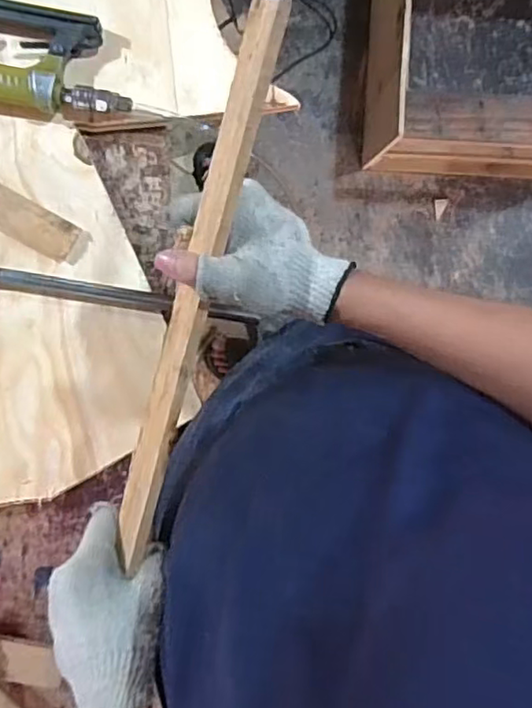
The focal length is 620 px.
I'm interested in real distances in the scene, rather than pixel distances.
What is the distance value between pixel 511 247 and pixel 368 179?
0.365 meters

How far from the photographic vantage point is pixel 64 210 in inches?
24.09

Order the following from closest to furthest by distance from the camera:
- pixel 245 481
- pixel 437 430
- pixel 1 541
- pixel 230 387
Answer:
pixel 437 430, pixel 245 481, pixel 230 387, pixel 1 541

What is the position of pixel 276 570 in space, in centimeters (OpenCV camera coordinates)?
(0.5, 11.4, 36.4)

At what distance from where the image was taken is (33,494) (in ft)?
2.133

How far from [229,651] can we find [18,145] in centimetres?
49.8

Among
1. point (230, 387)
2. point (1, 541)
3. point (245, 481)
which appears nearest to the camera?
point (245, 481)

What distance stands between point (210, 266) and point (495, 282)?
117.5 centimetres

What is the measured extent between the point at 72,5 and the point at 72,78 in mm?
79

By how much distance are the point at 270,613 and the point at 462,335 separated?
201 millimetres

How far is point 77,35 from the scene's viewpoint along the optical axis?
0.568 metres

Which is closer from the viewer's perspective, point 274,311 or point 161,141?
point 274,311

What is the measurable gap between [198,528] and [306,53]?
1204mm

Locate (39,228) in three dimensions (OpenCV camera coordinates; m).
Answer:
(-0.229, -0.129, 0.607)

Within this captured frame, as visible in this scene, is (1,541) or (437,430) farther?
(1,541)

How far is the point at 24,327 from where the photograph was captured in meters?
0.627

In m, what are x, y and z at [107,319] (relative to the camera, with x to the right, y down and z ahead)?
(-0.162, -0.039, 0.629)

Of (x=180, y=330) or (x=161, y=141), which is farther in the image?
(x=161, y=141)

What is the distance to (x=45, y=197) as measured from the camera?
23.94 inches

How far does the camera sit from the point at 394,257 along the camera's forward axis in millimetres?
1378

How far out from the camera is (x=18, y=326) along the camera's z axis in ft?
2.053

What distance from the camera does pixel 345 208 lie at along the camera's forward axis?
4.552 feet

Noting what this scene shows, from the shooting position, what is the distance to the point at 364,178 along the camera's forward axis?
1.375 metres
